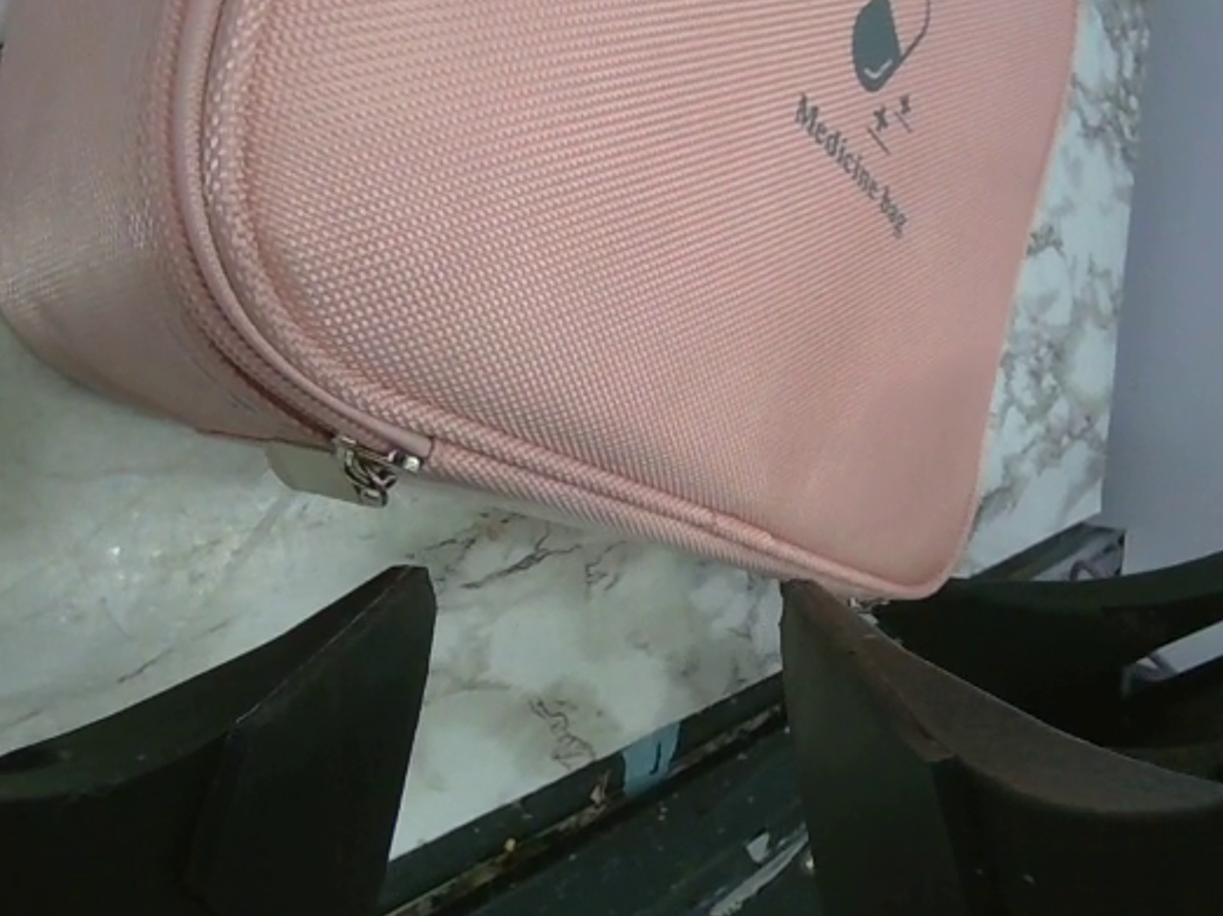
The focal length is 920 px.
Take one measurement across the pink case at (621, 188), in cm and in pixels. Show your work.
Actual size ≈ 25.6 cm
Endpoints: (3, 69), (1020, 265)
Size in the image = √((1020 - 3)² + (265 - 69)²) = 1036 px
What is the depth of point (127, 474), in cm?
19.6
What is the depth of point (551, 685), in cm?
30.1
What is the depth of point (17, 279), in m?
0.160
